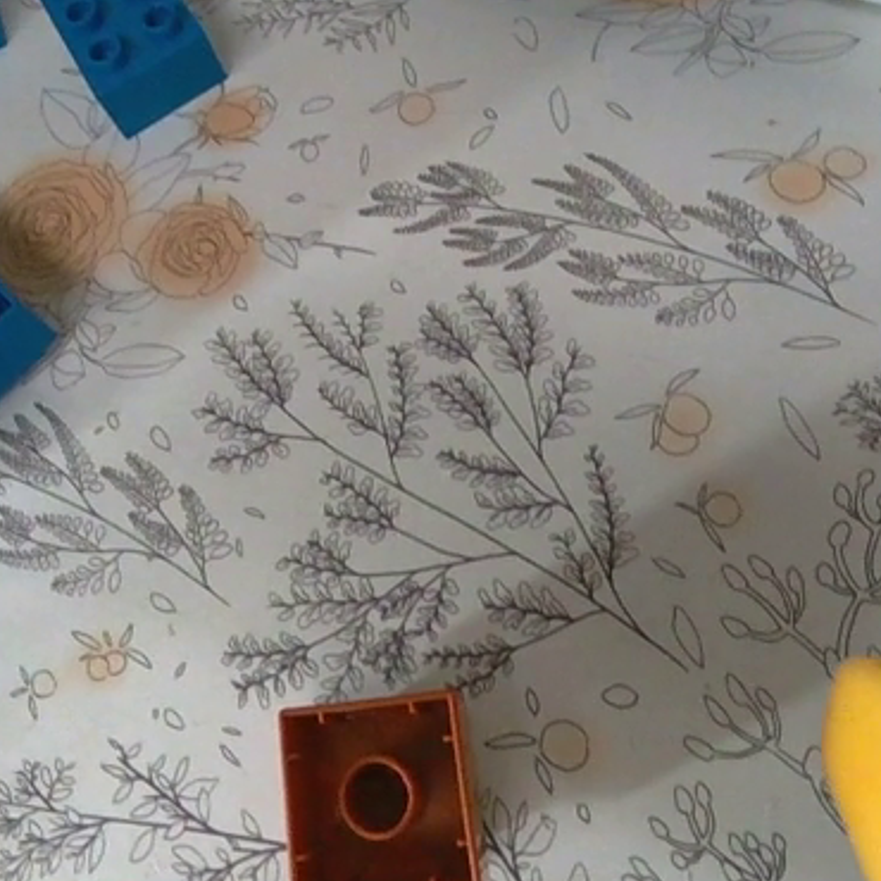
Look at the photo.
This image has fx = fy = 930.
The arm brings its fingertips to the brown brick @ 379,798 by translating the gripper 0 cm right, 7 cm down and 4 cm forward.
